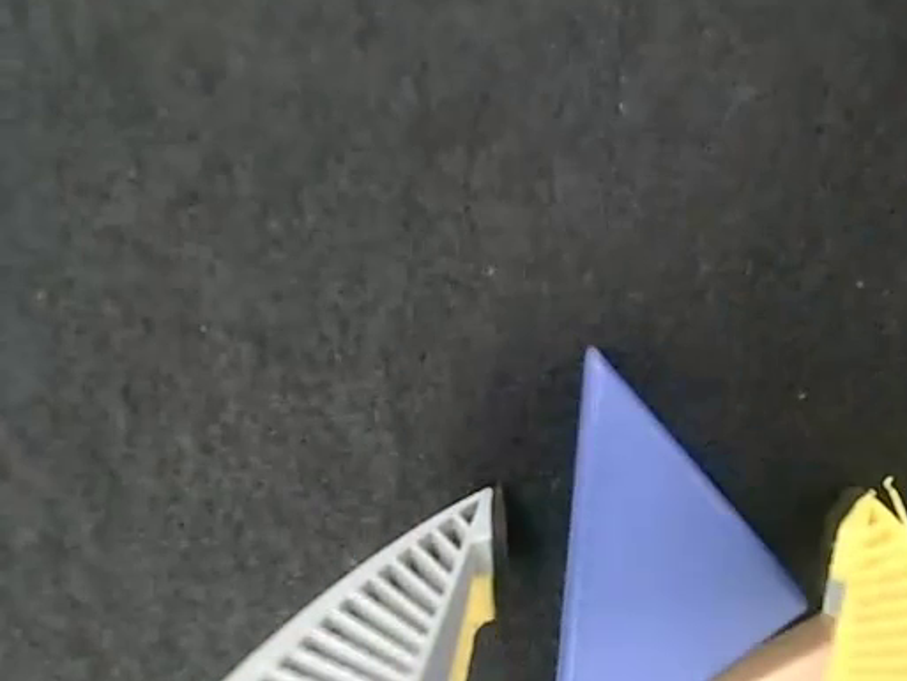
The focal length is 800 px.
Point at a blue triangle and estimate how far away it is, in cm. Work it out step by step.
Location: (678, 588)
Endpoints: (568, 565), (793, 585)
Span in pixels = √((793 − 568)² + (585 − 565)²) = 226 px
Actual span ≈ 3.2 cm
Distance = focal length × actual span / span in pixels = 800 × 3.2 / 226 = 11.3 cm
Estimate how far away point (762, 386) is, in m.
0.108
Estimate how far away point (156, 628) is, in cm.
11.7
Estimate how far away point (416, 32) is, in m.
0.093
